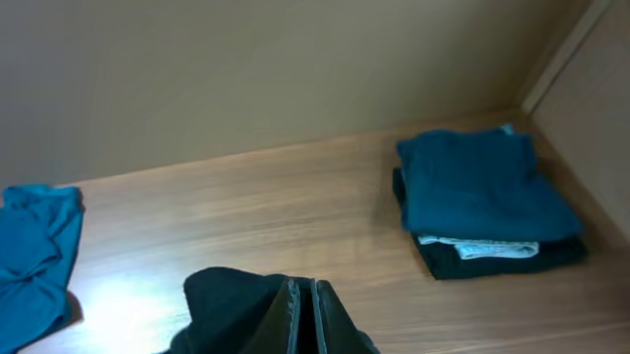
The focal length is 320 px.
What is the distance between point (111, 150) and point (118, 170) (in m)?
0.08

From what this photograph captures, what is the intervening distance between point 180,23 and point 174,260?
46.0 cm

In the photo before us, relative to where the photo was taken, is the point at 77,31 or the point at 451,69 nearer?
the point at 77,31

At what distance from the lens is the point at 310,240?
656 mm

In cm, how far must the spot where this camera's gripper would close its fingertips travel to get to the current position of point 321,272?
54.1

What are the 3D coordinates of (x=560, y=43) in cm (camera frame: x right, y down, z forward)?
(52.2, -27.8, 66.3)

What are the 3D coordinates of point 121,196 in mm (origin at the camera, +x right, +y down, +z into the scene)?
(-474, 50, 790)

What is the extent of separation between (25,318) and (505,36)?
1099mm

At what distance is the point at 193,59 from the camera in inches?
23.19

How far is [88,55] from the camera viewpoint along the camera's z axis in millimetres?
556

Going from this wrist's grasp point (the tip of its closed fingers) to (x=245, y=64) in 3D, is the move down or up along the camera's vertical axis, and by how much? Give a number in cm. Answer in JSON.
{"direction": "up", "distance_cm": 24.9}

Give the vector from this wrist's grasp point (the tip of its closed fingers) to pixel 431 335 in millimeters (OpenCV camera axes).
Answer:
(199, 231, 431)

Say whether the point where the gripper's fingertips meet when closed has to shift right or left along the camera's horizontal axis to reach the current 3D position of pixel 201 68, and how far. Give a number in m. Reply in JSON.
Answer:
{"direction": "left", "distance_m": 0.210}

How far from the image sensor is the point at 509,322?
0.52 meters

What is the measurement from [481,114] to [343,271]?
1.769 feet

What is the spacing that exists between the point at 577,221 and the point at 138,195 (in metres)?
0.90

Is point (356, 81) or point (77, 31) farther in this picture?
point (356, 81)

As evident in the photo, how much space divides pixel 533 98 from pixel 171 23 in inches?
32.09

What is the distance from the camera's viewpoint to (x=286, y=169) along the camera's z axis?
0.77 meters

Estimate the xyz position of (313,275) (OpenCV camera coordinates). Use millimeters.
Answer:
(4, 191, 612)

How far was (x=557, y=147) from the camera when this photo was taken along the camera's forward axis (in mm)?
712

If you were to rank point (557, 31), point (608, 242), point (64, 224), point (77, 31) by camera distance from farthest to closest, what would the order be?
point (64, 224)
point (557, 31)
point (608, 242)
point (77, 31)

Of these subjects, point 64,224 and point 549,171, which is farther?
point 64,224

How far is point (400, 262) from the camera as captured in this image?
0.61 meters

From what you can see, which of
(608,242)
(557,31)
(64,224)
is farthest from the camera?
(64,224)

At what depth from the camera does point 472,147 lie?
615 mm

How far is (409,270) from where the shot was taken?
0.59 m
